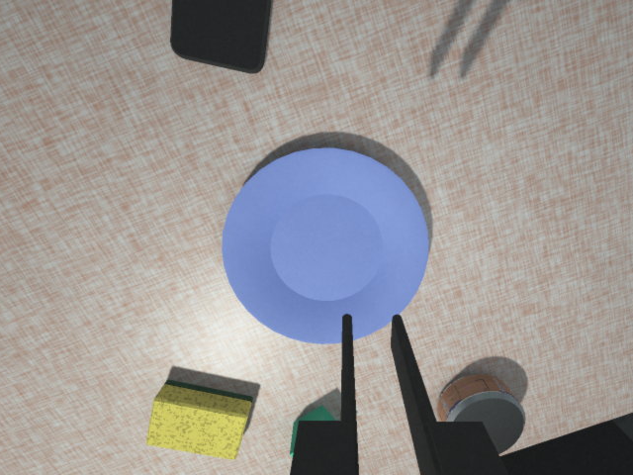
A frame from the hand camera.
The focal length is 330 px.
I want to know how far the can is from the camera. Roughly is fine. Roughly 330 mm
I want to know how far the plate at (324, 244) is from the camera. Roughly is fine. Roughly 306 mm
I want to know how far the surface at (351, 102) is from the camera. Roughly is fine. Roughly 276 mm
I want to know how far the sponge near (198, 420) is from the camera. Roughly is fine. Roughly 323 mm
I want to know how far the surface at (83, 270) is from the camera. Roughly is fine. Roughly 303 mm
I want to know how far the surface at (338, 254) is from the camera. Roughly is fine. Roughly 309 mm
Within 45 mm, is the end effector aimed at the plate? Return a boolean. True
hmm, the sponge near (198, 420)... left of my hand or right? Left
